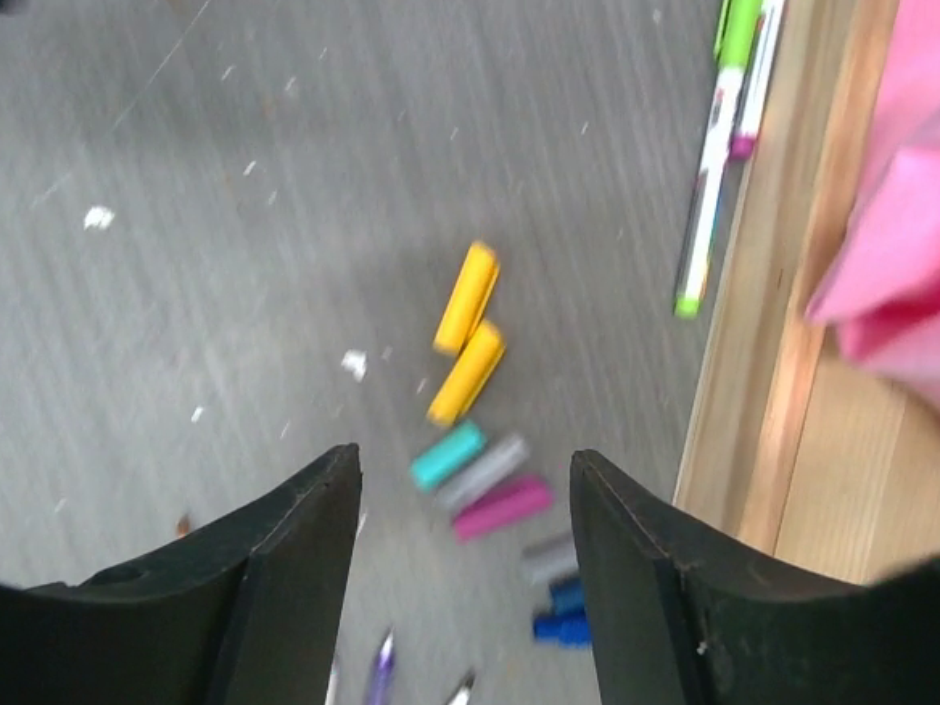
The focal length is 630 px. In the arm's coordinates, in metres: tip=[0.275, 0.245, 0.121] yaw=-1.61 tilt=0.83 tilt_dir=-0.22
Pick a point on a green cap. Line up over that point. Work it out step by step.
Green cap: at (733, 36)
Spot straight below the gripper: (415, 414)
Gap right in the image ≈ 0.126 m
Gap up in the image ≈ 0.151 m
Image right, in the arm's axes = (cos(yaw), sin(yaw)) = (cos(-1.61), sin(-1.61)) = (-0.039, -0.999)
Image up, in the arm's axes = (-sin(yaw), cos(yaw)) = (0.999, -0.039)
Move = gap right * image right + gap up * image up = 0.126 * (-0.039, -0.999) + 0.151 * (0.999, -0.039) = (0.146, -0.132) m
Target = tip + move = (0.275, 0.245) + (0.146, -0.132) = (0.421, 0.113) m
Distance to move = sqrt(0.146^2 + (-0.132)^2) = 0.197 m
Lined up before moving (within 0.02 m)? 0.197 >= 0.02, so no
